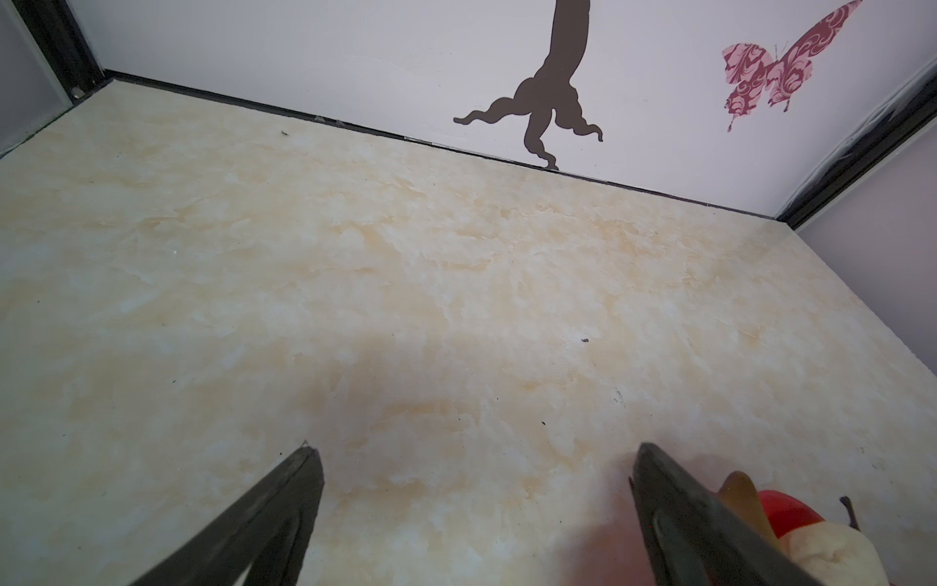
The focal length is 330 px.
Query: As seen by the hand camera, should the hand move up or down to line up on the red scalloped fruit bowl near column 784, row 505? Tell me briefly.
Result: Direction: down.
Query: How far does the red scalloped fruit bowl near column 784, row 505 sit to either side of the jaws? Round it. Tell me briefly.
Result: Probably 22 centimetres to the right.
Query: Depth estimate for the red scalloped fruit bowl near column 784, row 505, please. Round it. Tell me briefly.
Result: It's about 23 centimetres away.
